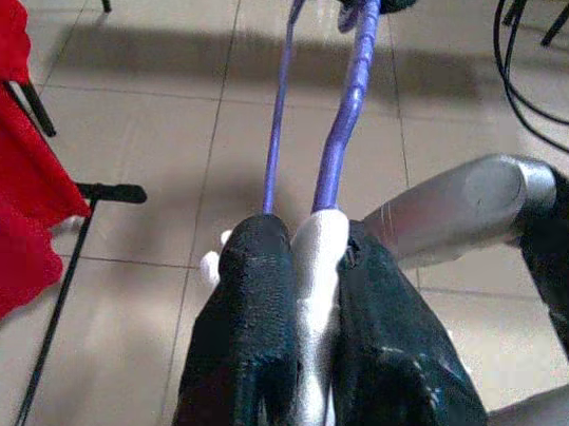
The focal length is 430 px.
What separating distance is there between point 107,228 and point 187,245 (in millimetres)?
206

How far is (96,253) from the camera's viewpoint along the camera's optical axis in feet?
3.322

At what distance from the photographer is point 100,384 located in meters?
0.877

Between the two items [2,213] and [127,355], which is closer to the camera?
[2,213]

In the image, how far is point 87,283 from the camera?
975 mm

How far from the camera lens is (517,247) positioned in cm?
40.3

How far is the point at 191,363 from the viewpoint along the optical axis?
0.064m

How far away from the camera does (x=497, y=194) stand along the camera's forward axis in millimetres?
387

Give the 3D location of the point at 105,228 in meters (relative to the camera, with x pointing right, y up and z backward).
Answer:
(-0.449, -0.039, -1.048)

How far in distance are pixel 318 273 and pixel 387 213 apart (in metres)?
0.473

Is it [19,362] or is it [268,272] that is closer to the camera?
[268,272]

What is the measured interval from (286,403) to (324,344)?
0.012 metres

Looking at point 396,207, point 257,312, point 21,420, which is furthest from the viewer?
point 21,420

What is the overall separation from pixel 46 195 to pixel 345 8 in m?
0.842

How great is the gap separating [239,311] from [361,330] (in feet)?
0.059

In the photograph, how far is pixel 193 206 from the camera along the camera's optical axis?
3.644ft

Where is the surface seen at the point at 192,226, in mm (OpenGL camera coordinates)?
(-235, -34, -1082)

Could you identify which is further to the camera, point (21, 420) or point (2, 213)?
point (21, 420)

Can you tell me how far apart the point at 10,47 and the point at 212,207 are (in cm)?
61.9

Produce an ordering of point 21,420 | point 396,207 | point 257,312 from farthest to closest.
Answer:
point 21,420, point 396,207, point 257,312

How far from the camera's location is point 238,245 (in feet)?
0.247

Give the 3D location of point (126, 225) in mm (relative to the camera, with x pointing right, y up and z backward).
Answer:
(-400, -31, -1060)

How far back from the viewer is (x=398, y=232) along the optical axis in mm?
509
